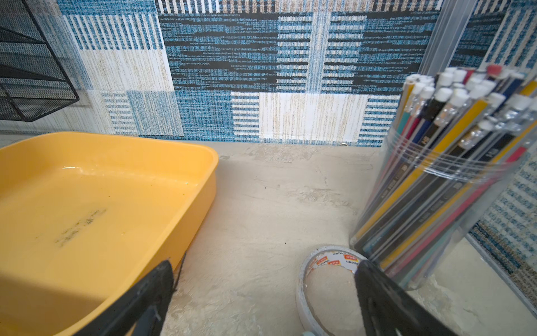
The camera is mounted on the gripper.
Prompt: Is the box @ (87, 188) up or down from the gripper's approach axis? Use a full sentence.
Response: In gripper coordinates, the vertical direction toward the box @ (87, 188) is down.

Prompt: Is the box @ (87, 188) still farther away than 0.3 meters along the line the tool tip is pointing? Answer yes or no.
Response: No

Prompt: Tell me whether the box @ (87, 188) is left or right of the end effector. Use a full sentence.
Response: To line up with the box @ (87, 188), the gripper must shift left.

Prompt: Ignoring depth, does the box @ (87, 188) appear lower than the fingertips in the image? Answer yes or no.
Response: No.

